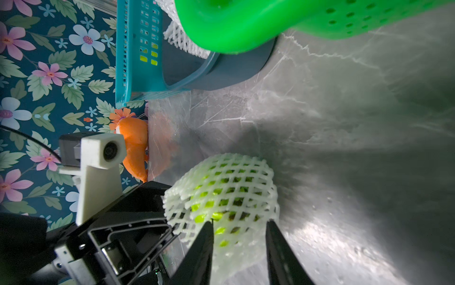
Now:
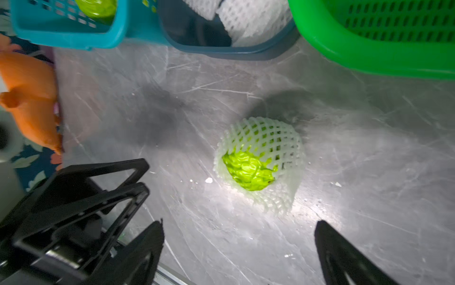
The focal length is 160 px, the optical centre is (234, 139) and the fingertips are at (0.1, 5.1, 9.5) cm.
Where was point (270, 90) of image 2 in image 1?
[259, 110]
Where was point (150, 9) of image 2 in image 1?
[150, 63]
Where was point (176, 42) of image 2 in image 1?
[167, 85]
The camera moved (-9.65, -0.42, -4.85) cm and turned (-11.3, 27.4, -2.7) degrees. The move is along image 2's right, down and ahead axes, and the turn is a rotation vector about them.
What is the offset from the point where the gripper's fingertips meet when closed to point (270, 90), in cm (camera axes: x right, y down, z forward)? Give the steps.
Same point in image 1: (259, 110)
Lens distortion: small
Corrected for the turn = (259, 110) rotated by (11.3, -27.4, 2.7) degrees = (182, 73)
Parallax in x = 182 − 270 = -88 px
Pixels from centre = 182 − 234 = -52 px
Depth = (focal length × move right − pixels from centre × move ahead) ÷ parallax = (160 × (-9.65) − (-52) × (-4.85)) ÷ (-88) = (-1544 − 252.2) ÷ (-88) = -1796.2 ÷ (-88) = 20.4 cm
Right of the camera ≈ 4.6 cm
Down from the camera ≈ -5.8 cm
From the fingertips = (right, down, depth) − fingertips = (4.6, -5.8, 20.4) − (0.1, 5.1, 9.5) = (4.5, -10.9, 10.9) cm
Between the fingers? no
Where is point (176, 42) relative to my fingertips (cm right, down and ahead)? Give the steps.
Same point in image 1: (167, 85)
Lens distortion: small
Corrected for the turn = (167, 85) rotated by (11.3, -27.4, 2.7) degrees = (28, 1)
Parallax in x = 28 − 176 = -148 px
Pixels from centre = 28 − 234 = -206 px
Depth = (focal length × move right − pixels from centre × move ahead) ÷ parallax = (160 × (-9.65) − (-206) × (-4.85)) ÷ (-148) = (-1544 − 999.1) ÷ (-148) = -2543.1 ÷ (-148) = 17.2 cm
Right of the camera ≈ -6.4 cm
Down from the camera ≈ -9.7 cm
From the fingertips = (right, down, depth) − fingertips = (-6.4, -9.7, 17.2) − (0.1, 5.1, 9.5) = (-6.5, -14.8, 7.7) cm
Between the fingers? no
